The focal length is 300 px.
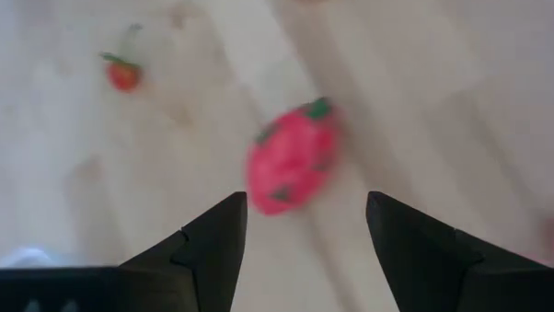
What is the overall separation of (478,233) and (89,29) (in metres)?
0.352

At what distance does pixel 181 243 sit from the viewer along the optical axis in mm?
67

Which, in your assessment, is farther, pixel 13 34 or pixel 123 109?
pixel 13 34

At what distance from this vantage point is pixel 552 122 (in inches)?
6.24

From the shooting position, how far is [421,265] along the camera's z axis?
71 mm

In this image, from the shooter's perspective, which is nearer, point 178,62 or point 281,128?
point 281,128

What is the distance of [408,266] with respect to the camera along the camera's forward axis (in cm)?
7.8

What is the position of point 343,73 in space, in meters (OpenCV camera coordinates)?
(0.045, -0.056, 0.199)

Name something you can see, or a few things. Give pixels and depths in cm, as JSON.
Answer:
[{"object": "larger red-pink fruit", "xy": [291, 167], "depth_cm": 15.5}]

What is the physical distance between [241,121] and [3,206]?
25.6cm

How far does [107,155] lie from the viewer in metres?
0.254

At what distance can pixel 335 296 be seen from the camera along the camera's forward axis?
0.601ft

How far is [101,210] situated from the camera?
0.249 meters

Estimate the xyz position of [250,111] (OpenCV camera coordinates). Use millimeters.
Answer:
(-19, -32, 217)

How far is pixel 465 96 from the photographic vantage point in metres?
0.174

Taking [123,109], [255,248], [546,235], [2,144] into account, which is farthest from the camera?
[2,144]

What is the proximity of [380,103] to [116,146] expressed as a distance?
0.213 m

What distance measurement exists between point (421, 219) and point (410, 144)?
0.368 ft
